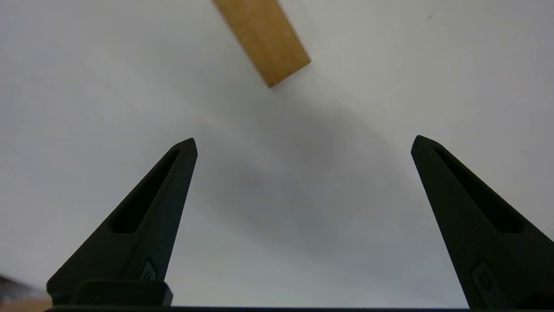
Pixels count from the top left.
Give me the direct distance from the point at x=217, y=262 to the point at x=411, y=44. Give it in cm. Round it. 26 cm
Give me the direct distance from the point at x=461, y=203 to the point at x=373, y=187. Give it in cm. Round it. 18 cm
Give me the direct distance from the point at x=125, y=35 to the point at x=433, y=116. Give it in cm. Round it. 26 cm
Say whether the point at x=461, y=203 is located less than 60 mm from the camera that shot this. no
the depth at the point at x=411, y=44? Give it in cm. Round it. 22 cm
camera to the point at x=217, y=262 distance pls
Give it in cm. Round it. 28 cm
